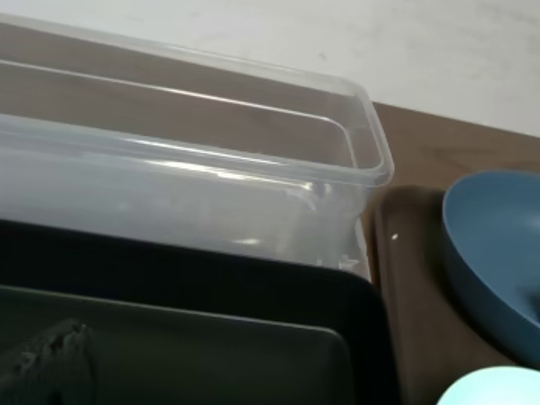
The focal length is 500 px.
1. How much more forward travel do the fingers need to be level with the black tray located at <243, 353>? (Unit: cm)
13.4 cm.
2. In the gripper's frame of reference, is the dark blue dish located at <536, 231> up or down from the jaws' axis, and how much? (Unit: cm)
16.5 cm down.
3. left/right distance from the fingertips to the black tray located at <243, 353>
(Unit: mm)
43 mm to the left.
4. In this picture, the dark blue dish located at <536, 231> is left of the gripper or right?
Right.
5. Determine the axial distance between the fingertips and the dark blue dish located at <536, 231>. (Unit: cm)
29.0 cm.
